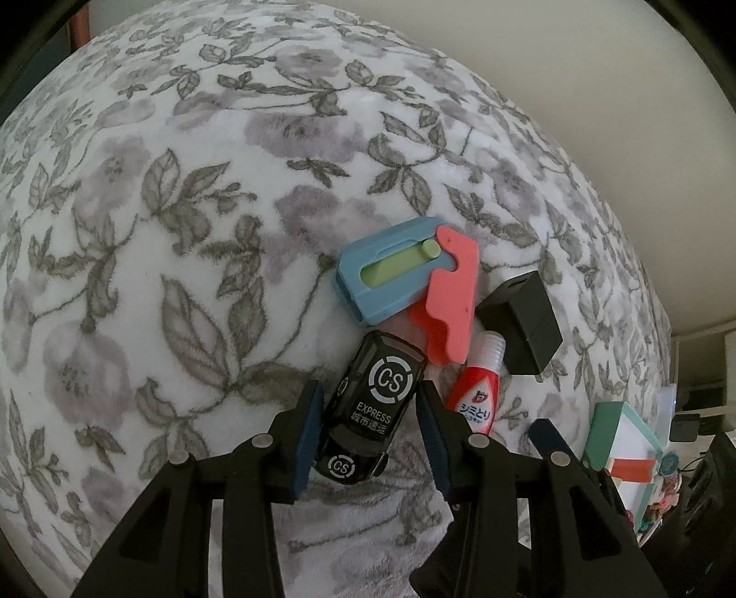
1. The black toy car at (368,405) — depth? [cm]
Estimated at 10.9 cm.
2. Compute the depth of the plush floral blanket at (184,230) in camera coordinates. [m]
0.114 m.
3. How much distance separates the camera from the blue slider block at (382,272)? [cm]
I'd say 12.6 cm.
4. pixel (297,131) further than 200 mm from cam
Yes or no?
no
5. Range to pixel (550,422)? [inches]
Estimated at 5.8 in.
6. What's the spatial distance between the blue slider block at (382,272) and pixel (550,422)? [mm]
My estimate is 146 mm.
